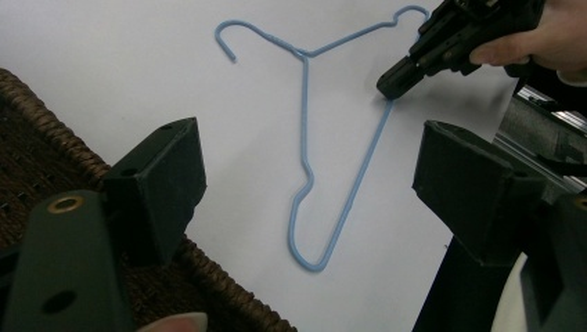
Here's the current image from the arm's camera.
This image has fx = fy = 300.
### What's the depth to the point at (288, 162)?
254 mm

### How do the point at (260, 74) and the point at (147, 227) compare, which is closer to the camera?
the point at (147, 227)

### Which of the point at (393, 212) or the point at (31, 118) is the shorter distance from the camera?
the point at (31, 118)

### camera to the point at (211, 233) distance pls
211 mm

